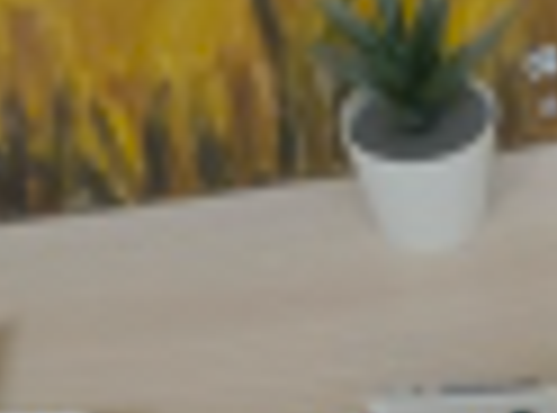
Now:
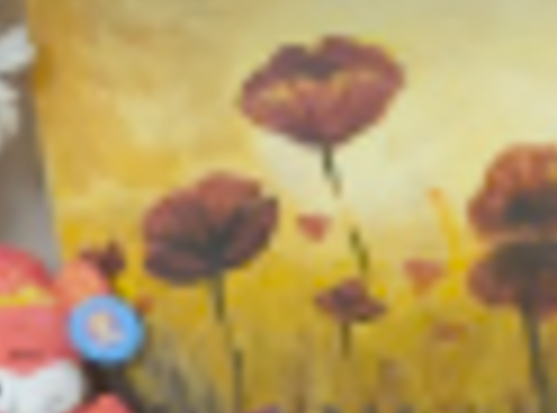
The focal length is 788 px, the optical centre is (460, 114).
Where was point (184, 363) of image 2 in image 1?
out of view
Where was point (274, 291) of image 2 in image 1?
out of view
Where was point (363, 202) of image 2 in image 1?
out of view
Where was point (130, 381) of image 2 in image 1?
out of view
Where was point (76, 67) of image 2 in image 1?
out of view
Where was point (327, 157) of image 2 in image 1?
out of view
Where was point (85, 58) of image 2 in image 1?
out of view
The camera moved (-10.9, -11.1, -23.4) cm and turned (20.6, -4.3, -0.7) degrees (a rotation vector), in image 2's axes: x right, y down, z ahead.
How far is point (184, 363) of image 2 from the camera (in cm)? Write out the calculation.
Same point in image 1: out of view, so can't triangulate
Estimated depth ~ 52.2 cm
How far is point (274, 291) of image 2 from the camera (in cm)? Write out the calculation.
Same point in image 1: out of view, so can't triangulate
Estimated depth ~ 52.0 cm
